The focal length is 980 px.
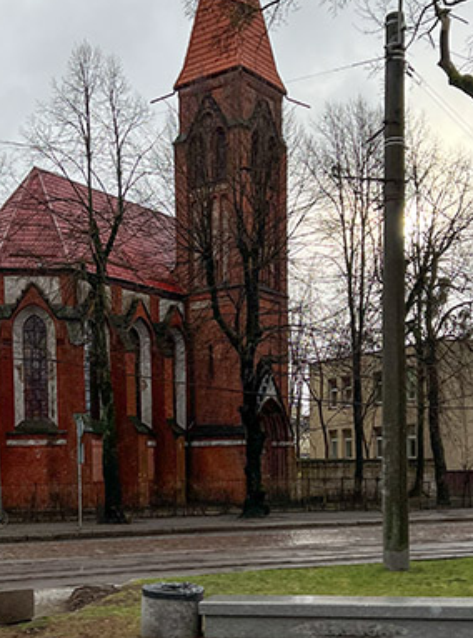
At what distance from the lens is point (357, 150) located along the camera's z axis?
37077 mm

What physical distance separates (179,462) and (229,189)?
40.6 ft

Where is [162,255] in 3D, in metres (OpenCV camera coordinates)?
(-3.31, -2.83, 43.33)

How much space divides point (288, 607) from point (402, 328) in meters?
3.98

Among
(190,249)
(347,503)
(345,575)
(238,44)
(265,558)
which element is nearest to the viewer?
(345,575)

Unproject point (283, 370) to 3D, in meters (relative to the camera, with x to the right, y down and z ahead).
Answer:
(1.97, 2.14, 40.87)

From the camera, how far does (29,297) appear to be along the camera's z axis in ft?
114

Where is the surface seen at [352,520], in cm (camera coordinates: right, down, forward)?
(339, 592, 2911)

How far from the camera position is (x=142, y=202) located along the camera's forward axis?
2986 cm

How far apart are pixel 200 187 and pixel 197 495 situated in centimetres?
1374

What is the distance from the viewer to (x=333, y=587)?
9964 millimetres

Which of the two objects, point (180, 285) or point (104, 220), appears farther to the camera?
point (180, 285)

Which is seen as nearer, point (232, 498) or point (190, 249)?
point (190, 249)

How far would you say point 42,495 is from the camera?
33313mm

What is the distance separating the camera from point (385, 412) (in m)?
10.9

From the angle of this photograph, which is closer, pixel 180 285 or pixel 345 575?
pixel 345 575

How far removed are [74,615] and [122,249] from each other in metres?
31.2

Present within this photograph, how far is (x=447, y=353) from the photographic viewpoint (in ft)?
119

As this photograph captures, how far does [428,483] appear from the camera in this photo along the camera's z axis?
137ft

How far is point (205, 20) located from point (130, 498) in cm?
2501

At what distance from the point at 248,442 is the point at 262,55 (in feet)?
59.8

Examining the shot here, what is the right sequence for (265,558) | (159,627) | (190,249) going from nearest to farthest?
1. (159,627)
2. (265,558)
3. (190,249)

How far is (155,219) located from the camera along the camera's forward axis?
33869 mm
